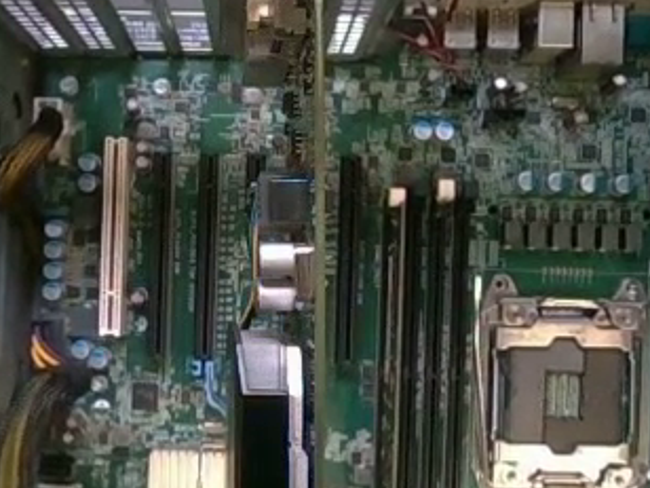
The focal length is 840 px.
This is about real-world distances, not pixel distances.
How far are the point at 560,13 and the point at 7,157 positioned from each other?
0.733ft

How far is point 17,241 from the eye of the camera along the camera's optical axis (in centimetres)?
34.3

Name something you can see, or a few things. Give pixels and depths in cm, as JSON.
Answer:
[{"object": "gpu", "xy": [277, 467], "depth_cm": 13.6}]

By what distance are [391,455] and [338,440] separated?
0.024m

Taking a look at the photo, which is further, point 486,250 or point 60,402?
point 486,250

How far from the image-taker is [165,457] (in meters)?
0.354

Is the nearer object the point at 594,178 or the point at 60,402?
the point at 60,402

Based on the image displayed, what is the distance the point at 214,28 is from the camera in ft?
1.081

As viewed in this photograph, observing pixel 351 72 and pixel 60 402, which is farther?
pixel 351 72

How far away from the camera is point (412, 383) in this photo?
1.208ft

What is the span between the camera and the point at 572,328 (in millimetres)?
373

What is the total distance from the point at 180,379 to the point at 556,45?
208mm

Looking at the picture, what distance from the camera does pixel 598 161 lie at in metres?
0.379

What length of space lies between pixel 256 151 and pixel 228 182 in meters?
0.018

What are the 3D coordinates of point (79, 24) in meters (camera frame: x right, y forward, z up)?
(-0.095, 0.317, 0.085)

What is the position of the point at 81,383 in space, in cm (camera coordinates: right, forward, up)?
(-9.1, 30.0, -5.2)

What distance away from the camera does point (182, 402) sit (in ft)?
1.183

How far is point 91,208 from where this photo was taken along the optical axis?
358mm
